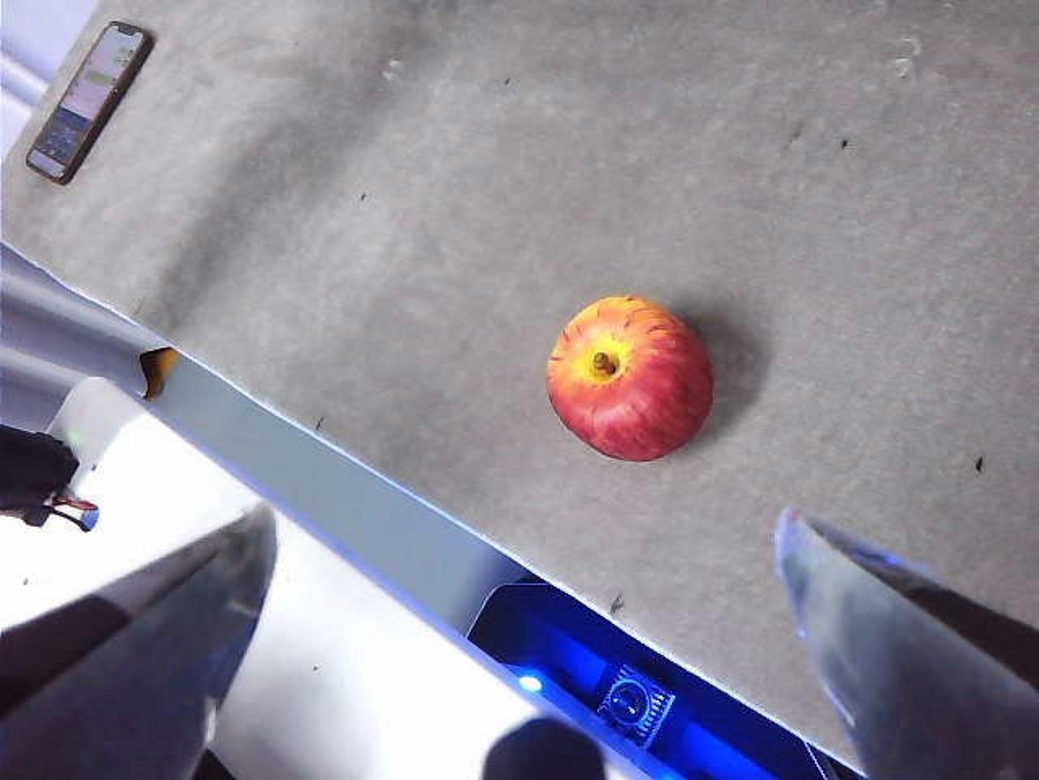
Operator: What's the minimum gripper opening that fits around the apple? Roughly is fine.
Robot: Roughly 7 cm
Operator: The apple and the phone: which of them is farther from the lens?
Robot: The phone
